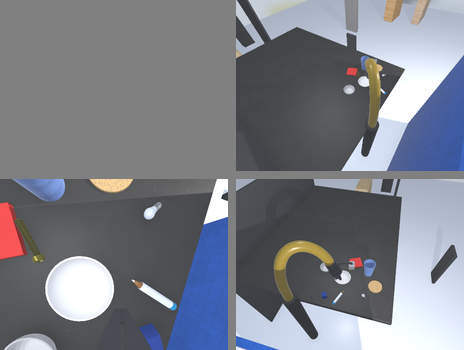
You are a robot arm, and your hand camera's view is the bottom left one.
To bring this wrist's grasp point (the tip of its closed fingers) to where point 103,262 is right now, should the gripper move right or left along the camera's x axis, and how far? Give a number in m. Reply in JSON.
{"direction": "left", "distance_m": 0.029}

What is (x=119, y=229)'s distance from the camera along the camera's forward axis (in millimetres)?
186

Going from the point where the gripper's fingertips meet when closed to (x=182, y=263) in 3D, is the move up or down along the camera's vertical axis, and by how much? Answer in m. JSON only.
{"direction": "up", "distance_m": 0.053}

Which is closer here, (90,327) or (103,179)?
(103,179)

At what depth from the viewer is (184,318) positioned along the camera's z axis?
0.511m

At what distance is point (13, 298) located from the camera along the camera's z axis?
17.7cm

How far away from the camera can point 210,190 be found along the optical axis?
19.8cm

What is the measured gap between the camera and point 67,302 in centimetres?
17.6

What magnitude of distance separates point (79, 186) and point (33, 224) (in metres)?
0.106

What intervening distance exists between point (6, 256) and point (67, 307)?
0.134 m

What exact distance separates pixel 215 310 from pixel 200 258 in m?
0.244

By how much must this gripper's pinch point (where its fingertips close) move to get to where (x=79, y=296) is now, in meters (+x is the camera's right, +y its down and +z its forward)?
(-0.075, 0.009, 0.075)

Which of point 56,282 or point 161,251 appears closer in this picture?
point 56,282

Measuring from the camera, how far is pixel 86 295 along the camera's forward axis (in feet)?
0.612

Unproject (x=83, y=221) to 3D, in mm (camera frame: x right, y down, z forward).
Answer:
(-57, -79, 178)

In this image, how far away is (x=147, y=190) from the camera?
185 millimetres

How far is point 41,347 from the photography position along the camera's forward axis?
0.611ft

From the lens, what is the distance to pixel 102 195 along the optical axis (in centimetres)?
17.7

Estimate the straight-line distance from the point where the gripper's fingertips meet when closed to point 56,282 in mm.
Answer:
124

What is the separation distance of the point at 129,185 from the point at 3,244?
24.3 centimetres

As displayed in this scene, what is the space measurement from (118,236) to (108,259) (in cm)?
4.8

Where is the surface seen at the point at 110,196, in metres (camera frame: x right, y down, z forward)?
(-0.006, -0.127, 0.179)

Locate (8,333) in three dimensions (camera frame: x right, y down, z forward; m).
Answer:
(-0.198, 0.130, 0.182)

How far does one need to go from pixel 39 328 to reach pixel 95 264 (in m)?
0.168

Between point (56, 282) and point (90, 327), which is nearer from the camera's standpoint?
point (56, 282)
